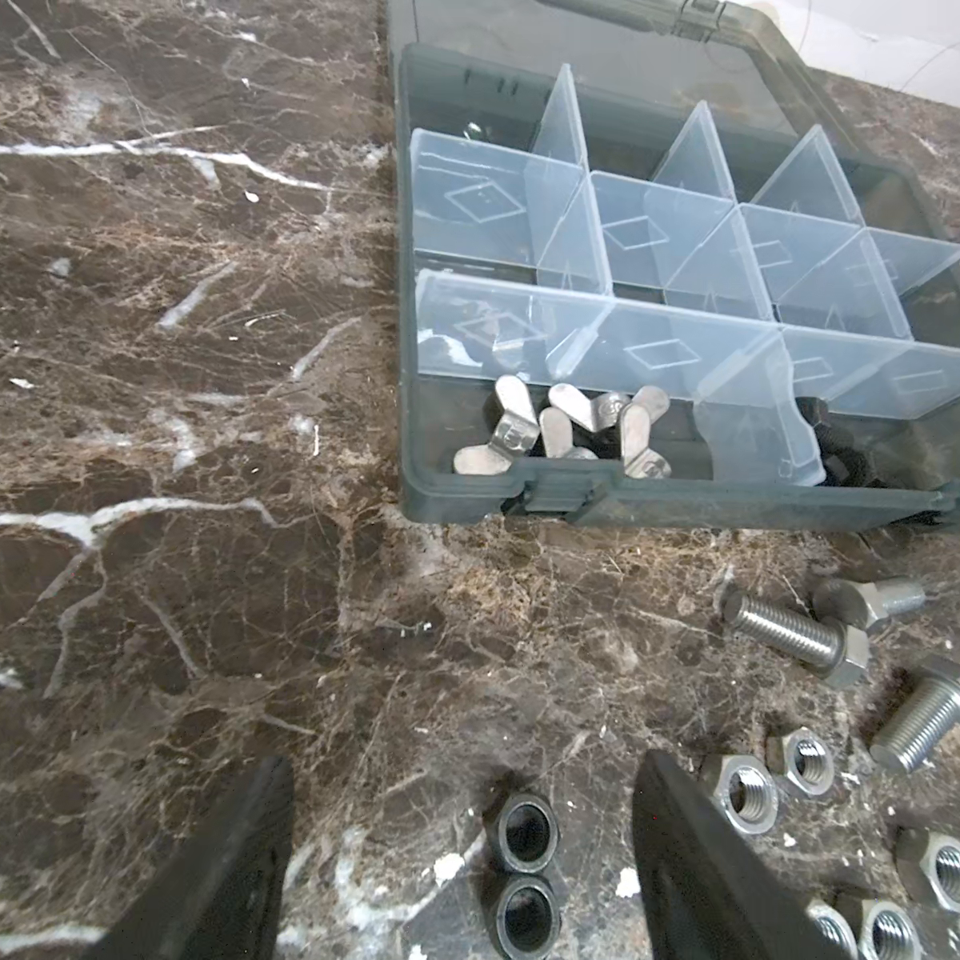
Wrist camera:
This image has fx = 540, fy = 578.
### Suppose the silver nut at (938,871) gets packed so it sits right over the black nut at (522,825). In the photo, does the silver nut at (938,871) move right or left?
left

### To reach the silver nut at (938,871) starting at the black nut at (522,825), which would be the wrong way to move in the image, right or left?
left

